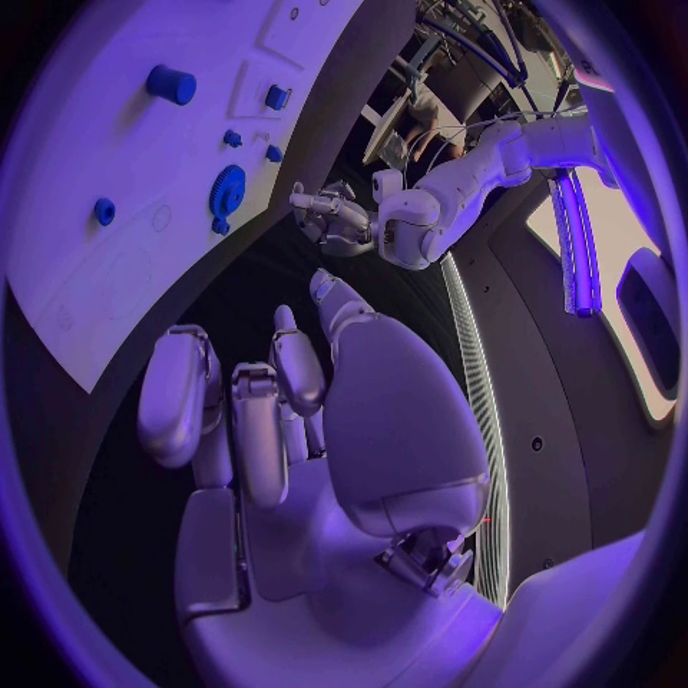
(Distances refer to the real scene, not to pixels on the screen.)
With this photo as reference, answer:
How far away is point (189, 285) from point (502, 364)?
1.921 metres

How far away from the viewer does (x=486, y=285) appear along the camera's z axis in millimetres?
1768

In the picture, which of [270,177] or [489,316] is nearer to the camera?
[270,177]

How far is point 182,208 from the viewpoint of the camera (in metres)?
0.146

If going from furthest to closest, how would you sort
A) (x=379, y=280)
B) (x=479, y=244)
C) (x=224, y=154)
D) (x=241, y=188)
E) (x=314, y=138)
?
(x=479, y=244), (x=379, y=280), (x=314, y=138), (x=241, y=188), (x=224, y=154)

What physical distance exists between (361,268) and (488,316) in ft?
4.645

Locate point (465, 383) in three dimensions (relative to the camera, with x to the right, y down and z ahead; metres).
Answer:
(1.159, 0.290, 1.530)

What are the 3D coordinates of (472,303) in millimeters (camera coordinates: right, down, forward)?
(1529, -373, 1878)

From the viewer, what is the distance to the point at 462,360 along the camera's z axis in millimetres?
1689

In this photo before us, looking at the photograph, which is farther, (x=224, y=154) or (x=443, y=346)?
(x=443, y=346)

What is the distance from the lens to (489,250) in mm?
1907

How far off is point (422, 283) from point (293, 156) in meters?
1.798

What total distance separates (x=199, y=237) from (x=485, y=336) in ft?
6.890

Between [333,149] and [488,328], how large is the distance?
1.846 metres

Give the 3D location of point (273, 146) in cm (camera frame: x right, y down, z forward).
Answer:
(-9.9, -23.9, 22.5)

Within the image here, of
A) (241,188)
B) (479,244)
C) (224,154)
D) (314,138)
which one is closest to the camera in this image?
(224,154)

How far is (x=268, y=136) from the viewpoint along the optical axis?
185 millimetres

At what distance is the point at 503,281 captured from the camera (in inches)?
61.35

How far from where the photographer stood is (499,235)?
5.972 feet

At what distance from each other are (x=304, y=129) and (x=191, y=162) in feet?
0.853

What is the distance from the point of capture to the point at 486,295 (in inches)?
67.89

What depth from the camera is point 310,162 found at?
41.8 centimetres

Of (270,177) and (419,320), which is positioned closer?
(270,177)
